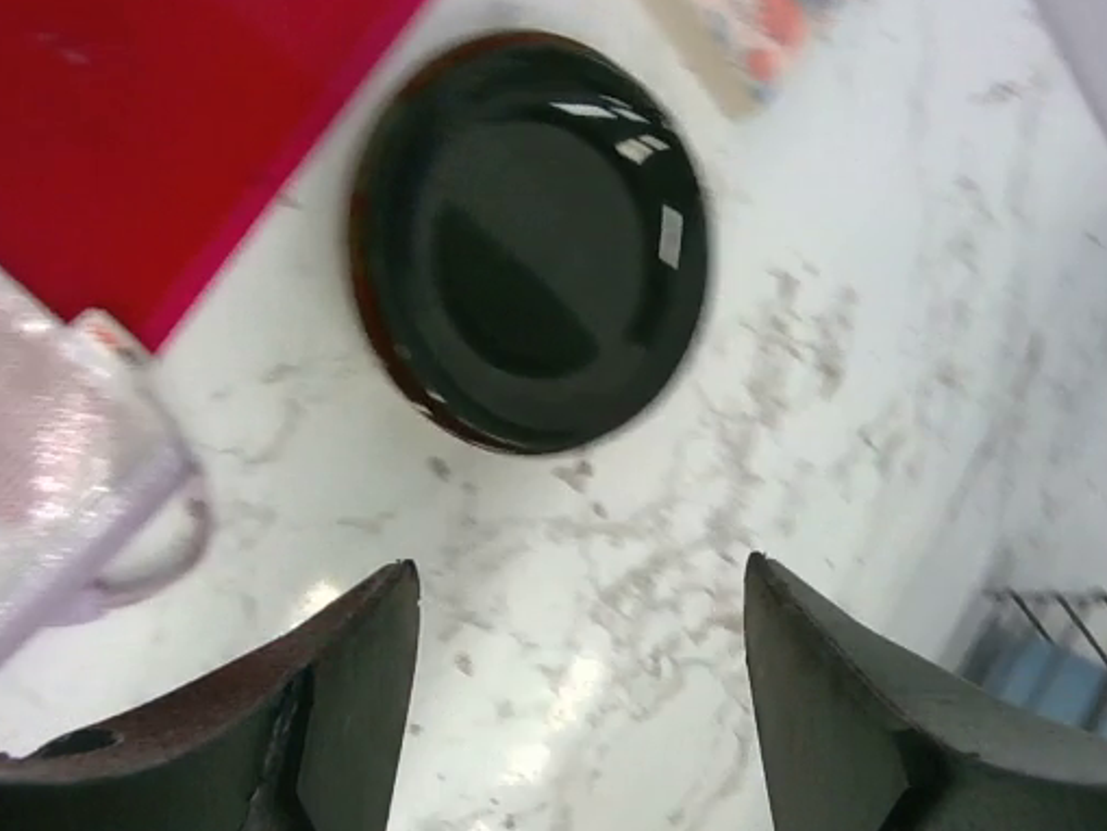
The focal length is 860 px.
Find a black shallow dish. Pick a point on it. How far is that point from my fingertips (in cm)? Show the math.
Where the fingertips would meet: pixel (579, 582), depth ≈ 14.9 cm
Black shallow dish: pixel (529, 212), depth ≈ 33.1 cm
Ahead = object depth − fingertip depth = 33.1 − 14.9 = 18.2 cm
Right of the fingertips ≈ -2.1 cm
Down from the fingertips ≈ -12.1 cm
Total distance = √(ahead² + right² + down²) = √(18.2² + (-2.1)² + (-12.1)²) = 22.0 cm
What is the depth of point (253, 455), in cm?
31.0
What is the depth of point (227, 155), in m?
0.29
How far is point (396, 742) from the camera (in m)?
0.13
